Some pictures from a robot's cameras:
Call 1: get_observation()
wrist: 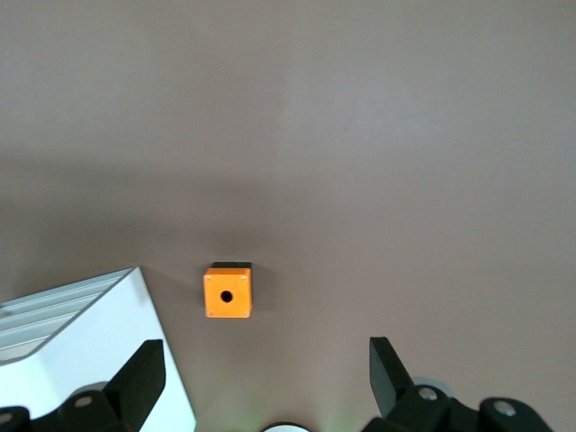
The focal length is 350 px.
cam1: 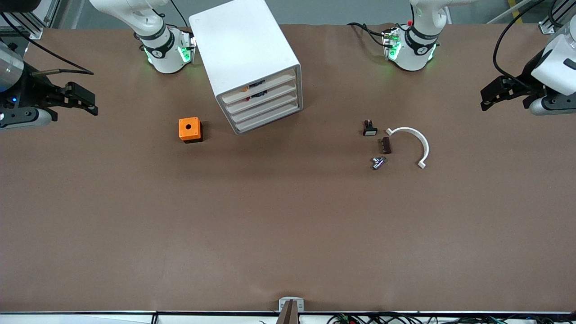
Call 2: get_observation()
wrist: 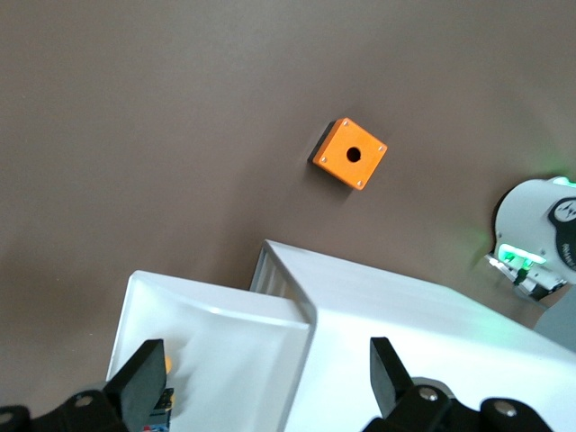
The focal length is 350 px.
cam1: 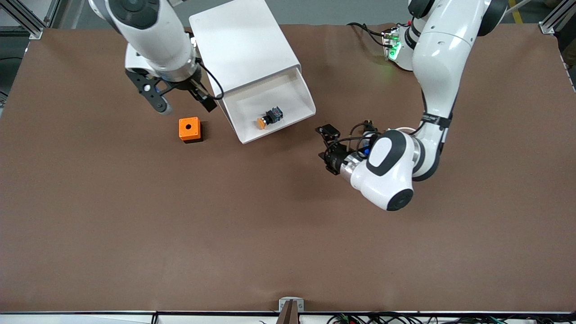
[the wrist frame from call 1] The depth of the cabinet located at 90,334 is 460 mm.
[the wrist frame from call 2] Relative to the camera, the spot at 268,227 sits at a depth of 540 mm.
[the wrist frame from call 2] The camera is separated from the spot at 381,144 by 488 mm.
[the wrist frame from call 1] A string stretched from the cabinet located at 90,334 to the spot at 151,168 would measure 281 mm.
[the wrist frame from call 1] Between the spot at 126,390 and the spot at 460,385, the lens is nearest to the spot at 126,390.
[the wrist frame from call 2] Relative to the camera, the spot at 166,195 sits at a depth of 500 mm.
